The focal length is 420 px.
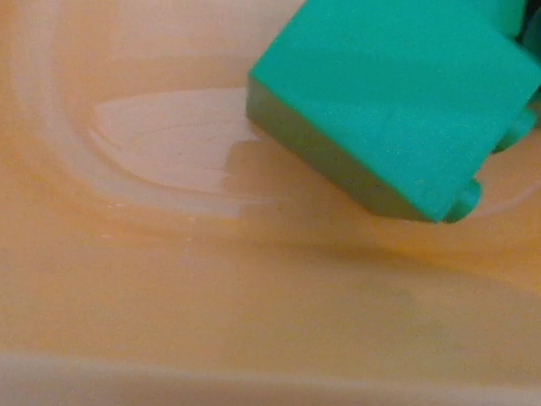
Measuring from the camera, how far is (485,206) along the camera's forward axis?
0.097 metres

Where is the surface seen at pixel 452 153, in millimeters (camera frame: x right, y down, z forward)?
(28, -8, 64)

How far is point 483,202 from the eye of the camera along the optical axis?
9.7cm

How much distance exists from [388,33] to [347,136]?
0.058 feet

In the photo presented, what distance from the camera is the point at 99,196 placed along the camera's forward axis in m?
0.093

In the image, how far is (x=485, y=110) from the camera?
6.4 cm

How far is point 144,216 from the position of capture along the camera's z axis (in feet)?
0.305

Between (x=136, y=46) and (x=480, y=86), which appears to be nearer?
(x=480, y=86)

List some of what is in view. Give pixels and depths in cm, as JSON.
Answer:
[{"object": "green brick", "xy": [390, 113], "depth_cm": 6.4}]

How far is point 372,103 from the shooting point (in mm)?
64

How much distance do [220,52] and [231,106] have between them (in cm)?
1.3

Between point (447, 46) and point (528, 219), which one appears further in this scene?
point (528, 219)

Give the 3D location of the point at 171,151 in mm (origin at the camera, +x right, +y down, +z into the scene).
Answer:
(-23, -12, 95)

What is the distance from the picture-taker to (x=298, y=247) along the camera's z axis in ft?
0.306

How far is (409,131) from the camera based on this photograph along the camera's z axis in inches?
2.52

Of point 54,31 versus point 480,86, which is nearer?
point 480,86

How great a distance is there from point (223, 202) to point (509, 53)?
0.063m

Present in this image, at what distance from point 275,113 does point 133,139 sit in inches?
1.51
